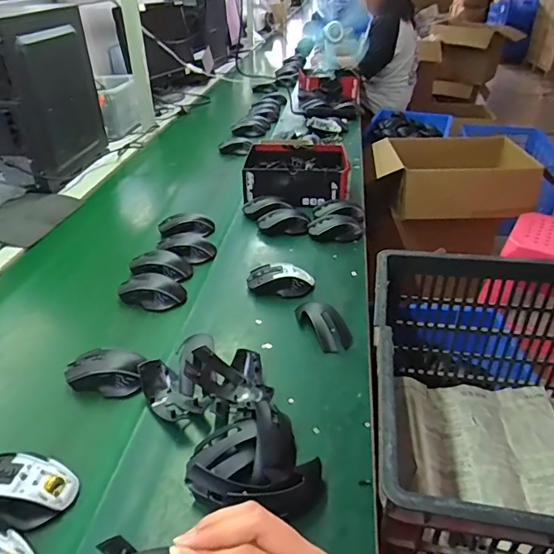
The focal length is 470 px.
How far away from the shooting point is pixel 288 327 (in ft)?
2.495

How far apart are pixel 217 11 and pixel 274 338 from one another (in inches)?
90.36

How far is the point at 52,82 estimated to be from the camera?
1.137 meters

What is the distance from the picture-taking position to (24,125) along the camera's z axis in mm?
1093

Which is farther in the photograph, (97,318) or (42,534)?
(97,318)

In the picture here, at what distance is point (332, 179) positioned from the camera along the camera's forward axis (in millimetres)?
1094

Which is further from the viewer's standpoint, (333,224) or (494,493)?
(333,224)

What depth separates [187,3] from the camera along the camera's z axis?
7.743 feet

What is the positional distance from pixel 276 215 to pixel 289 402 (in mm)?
501

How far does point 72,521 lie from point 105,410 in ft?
0.515

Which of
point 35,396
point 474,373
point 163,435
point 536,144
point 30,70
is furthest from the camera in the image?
point 536,144

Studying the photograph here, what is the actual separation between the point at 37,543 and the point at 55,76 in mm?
1048

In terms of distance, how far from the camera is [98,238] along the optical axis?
3.375 feet

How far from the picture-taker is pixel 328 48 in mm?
2166

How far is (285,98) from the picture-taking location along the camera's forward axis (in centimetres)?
191.7

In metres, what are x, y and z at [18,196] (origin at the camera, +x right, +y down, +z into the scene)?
(-0.638, -0.200, 1.170)

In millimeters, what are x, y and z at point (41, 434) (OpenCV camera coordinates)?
(-313, 209, 626)

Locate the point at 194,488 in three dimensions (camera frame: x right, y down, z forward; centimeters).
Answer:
(-9.0, 23.0, 51.0)

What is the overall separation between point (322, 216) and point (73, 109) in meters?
0.739

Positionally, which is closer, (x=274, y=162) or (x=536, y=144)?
(x=274, y=162)

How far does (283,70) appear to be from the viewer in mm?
2492

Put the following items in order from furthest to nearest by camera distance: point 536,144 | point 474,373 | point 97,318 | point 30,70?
1. point 536,144
2. point 30,70
3. point 474,373
4. point 97,318

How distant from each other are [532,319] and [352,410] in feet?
1.431
